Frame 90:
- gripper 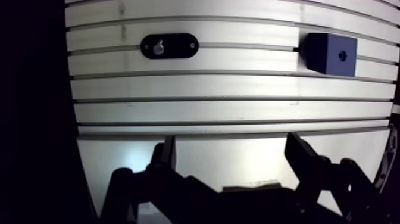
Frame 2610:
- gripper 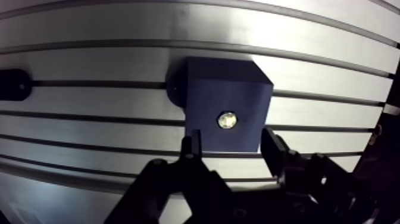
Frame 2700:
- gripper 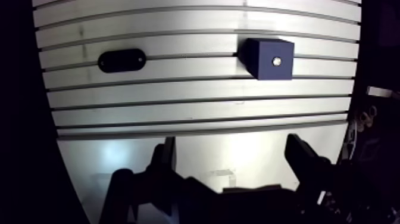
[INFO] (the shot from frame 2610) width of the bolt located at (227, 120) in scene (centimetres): 2
